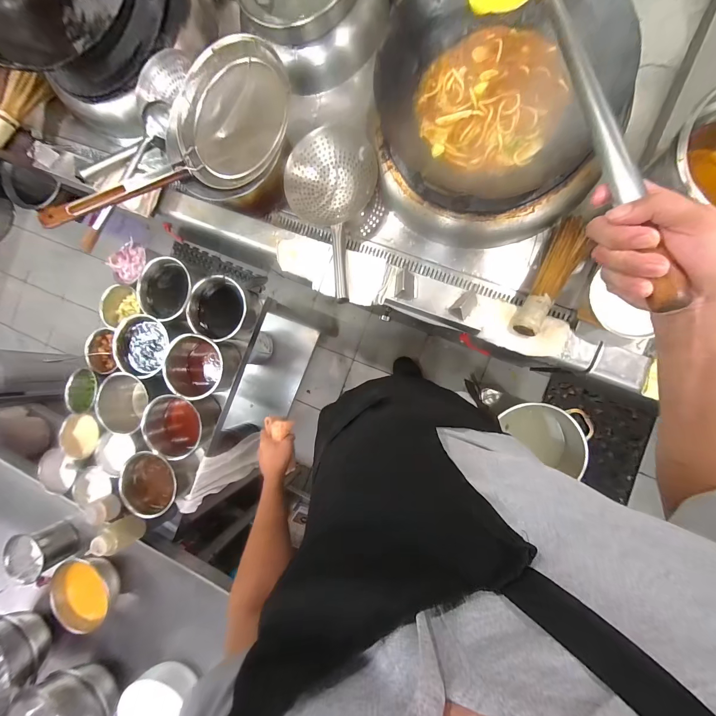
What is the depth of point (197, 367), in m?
0.73
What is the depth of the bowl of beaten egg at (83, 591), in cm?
75.1
